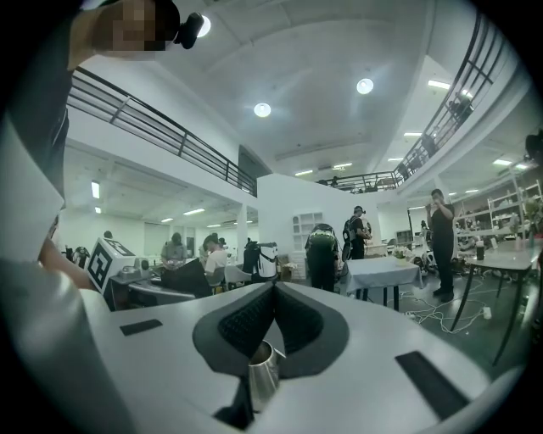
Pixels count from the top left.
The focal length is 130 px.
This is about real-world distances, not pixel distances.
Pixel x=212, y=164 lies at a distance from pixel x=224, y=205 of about 66 inches.
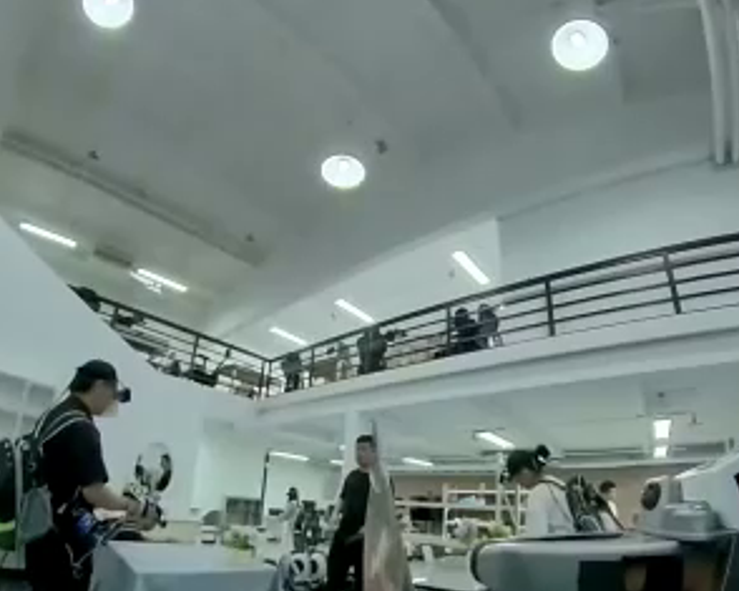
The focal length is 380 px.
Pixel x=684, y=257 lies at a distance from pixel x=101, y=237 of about 385 inches.
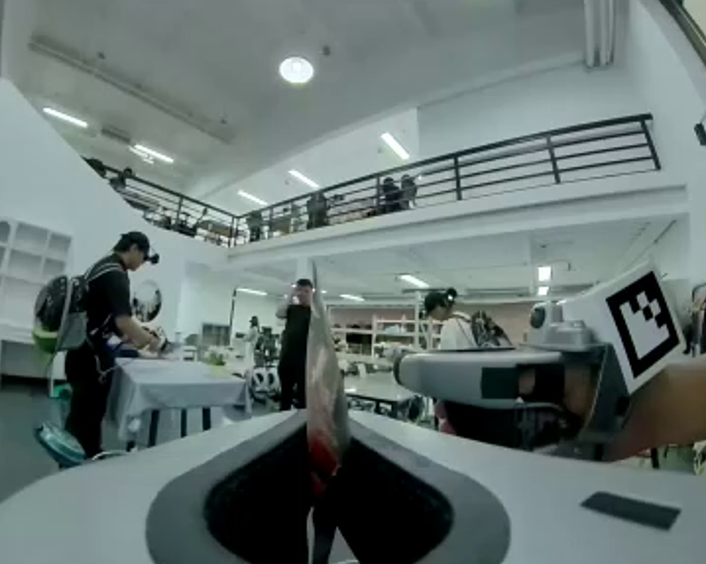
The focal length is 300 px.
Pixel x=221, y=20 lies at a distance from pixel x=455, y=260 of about 243 inches.
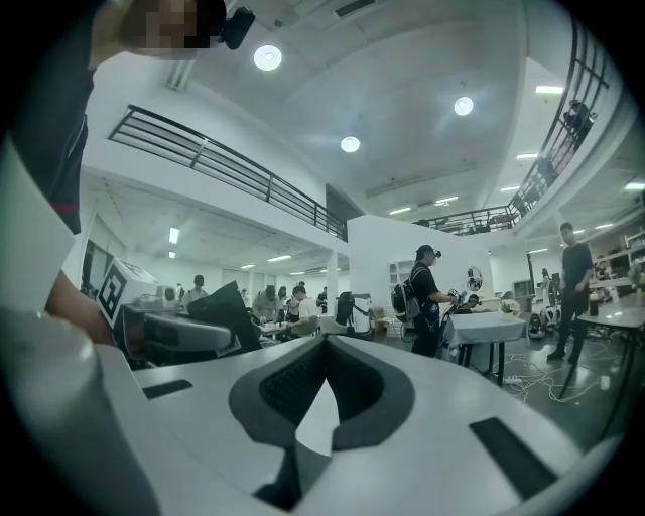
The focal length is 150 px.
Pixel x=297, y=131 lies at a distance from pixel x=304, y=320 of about 203 inches.
